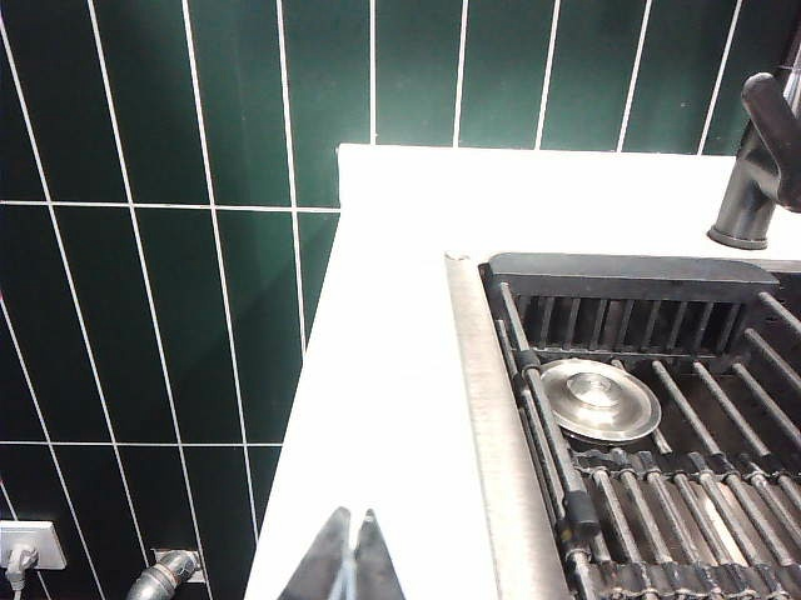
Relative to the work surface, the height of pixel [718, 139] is 7.4 centimetres.
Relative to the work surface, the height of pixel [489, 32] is 15.2 centimetres.
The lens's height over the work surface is 17.4 centimetres.
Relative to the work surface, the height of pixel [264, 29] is 14.4 centimetres.
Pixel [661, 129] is 8.0 centimetres above the work surface.
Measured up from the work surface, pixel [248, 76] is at 10.7 centimetres.
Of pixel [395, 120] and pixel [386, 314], pixel [386, 314] is lower.
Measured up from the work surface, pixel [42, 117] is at 6.3 centimetres.
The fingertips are 9.5 centimetres off the work surface.
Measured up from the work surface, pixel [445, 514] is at 0.0 centimetres.
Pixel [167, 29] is 14.0 centimetres above the work surface.
